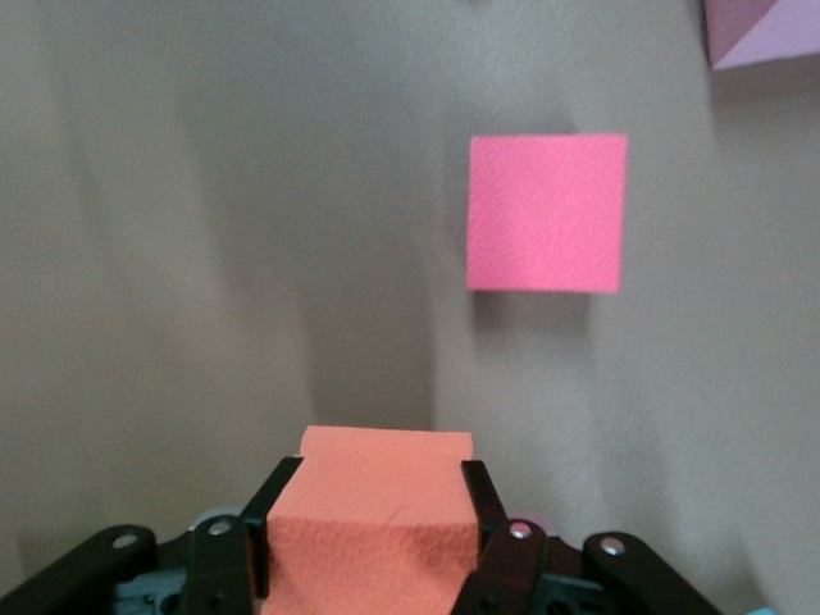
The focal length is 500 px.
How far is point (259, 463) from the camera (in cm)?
28.0
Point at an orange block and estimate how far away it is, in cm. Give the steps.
Location: (374, 524)
Edge pixels: (268, 520), (475, 520)
Span in pixels = 475 - 268 = 207 px
Physical span ≈ 5.1 cm
Distance = focal length · physical span / span in pixels = 500 · 5.1 / 207 = 12.3 cm
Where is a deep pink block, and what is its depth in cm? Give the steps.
Location: (545, 221)
Edge pixels: (545, 290), (548, 136)
Span in pixels = √((548 - 545)² + (290 - 136)²) = 154 px
Physical span ≈ 6.0 cm
Distance = focal length · physical span / span in pixels = 500 · 6.0 / 154 = 19.5 cm
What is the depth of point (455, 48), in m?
0.252
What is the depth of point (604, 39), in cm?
24.1
